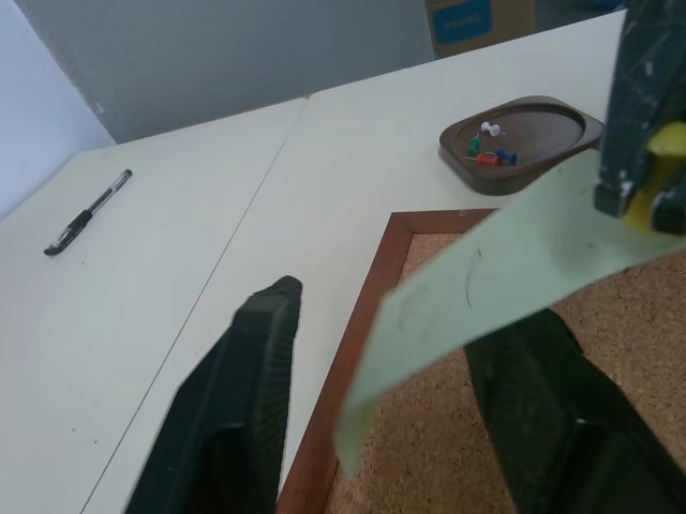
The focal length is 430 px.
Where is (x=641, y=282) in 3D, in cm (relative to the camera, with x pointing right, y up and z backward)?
(12.3, -0.9, -17.1)

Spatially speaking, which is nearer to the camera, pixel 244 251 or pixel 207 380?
pixel 207 380

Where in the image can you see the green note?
[482,290]

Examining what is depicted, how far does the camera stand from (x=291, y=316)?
0.09m

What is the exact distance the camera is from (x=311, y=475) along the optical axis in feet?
0.51

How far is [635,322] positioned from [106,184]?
553mm

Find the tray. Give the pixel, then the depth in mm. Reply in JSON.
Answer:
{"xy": [563, 133], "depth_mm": 268}

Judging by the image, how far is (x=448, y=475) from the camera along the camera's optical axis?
0.465 ft

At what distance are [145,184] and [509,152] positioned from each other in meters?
0.39

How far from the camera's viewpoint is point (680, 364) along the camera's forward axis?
0.470ft

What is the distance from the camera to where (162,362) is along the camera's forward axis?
0.803 ft

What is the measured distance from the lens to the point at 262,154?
0.42m

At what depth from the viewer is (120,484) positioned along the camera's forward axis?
19.3 cm

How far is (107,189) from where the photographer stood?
0.48 meters

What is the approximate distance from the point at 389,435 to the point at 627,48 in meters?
0.14

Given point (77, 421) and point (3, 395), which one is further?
point (3, 395)

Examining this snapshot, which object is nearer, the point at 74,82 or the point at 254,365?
the point at 254,365

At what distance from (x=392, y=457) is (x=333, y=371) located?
0.05 meters

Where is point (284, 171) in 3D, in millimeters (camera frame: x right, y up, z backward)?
(-53, 80, -379)
